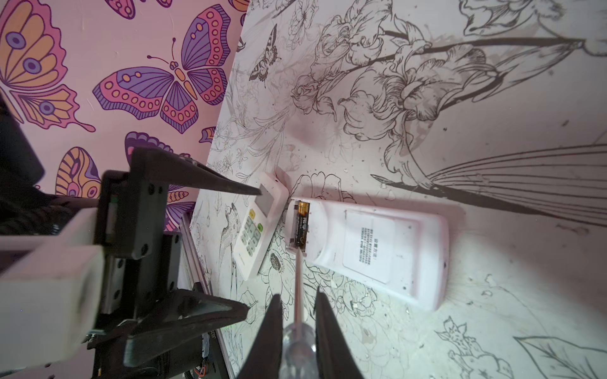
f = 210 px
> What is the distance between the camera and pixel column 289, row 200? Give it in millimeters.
257 millimeters
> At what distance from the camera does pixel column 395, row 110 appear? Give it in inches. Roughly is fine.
7 inches
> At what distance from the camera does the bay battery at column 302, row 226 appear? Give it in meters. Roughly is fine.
0.22 meters
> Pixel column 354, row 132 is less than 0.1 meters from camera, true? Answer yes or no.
No
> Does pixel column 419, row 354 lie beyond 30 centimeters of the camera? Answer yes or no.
No
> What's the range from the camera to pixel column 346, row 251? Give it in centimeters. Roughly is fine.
17 centimeters
